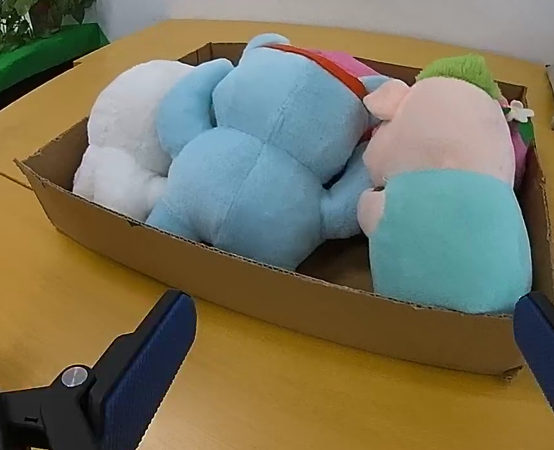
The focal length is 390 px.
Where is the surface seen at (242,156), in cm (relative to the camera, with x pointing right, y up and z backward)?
(-2.4, 4.6, -26.7)

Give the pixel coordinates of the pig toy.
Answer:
(443, 186)

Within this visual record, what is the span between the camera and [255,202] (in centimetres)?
26.3

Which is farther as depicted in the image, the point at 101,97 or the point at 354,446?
the point at 101,97

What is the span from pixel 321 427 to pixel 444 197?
0.527 feet

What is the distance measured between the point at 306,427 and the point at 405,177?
169 mm

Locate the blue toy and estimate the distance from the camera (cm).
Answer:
(258,160), 26.6 cm

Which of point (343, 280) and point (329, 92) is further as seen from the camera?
point (343, 280)

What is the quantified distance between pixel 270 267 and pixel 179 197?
0.318 feet

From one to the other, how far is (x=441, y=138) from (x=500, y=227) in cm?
6.3

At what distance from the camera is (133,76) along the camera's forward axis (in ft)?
1.080

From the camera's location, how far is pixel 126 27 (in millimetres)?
1203

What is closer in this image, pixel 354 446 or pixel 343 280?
pixel 354 446

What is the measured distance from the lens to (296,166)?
0.897 ft

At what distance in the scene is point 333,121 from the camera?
270 mm

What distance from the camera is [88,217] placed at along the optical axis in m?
0.290

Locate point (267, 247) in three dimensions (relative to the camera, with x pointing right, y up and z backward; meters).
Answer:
(-0.007, -0.015, -0.270)

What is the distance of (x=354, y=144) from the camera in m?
0.284

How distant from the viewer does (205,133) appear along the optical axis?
0.290 meters
